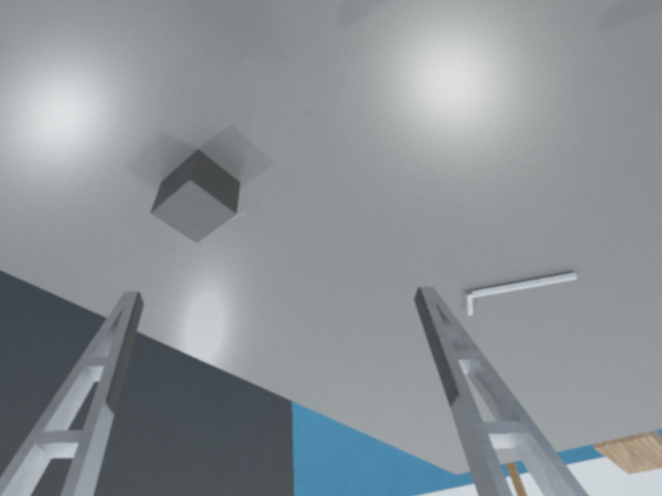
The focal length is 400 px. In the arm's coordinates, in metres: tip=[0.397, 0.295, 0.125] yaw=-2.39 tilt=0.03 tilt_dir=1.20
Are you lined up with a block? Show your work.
Block: pixel (197, 197)
Spot straight below the gripper: (279, 139)
Offset right in the picture ≈ -0.043 m
Offset up in the picture ≈ -0.018 m
Picture right, in the arm's axes = (cos(yaw), sin(yaw)) = (cos(-2.39), sin(-2.39)) = (-0.731, -0.683)
Picture up, in the arm's axes = (-sin(yaw), cos(yaw)) = (0.683, -0.731)
Move = offset right · picture right + offset up · picture up = -0.043 · (-0.731, -0.683) + (-0.018) · (0.683, -0.731) = (0.019, 0.043) m
Target = tip + move = (0.397, 0.295) + (0.019, 0.043) = (0.416, 0.338) m
Length of the move = √(0.019² + 0.043²) = 0.047 m
Lined up (within 0.02 m)? 0.047 ≥ 0.02, so no
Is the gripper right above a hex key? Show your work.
Hex key: pixel (514, 287)
Spot straight below the gripper: (279, 139)
Offset right in the picture ≈ 0.170 m
Offset up in the picture ≈ -0.121 m
Picture right, in the arm's axes = (cos(yaw), sin(yaw)) = (cos(-2.39), sin(-2.39)) = (-0.731, -0.683)
Picture up, in the arm's axes = (-sin(yaw), cos(yaw)) = (0.683, -0.731)
Move = offset right · picture right + offset up · picture up = 0.170 · (-0.731, -0.683) + (-0.121) · (0.683, -0.731) = (-0.207, -0.028) m
Target = tip + move = (0.397, 0.295) + (-0.207, -0.028) = (0.190, 0.267) m
Length of the move = √((-0.207)² + (-0.028)²) = 0.209 m
Lined up (within 0.02 m)? 0.209 ≥ 0.02, so no
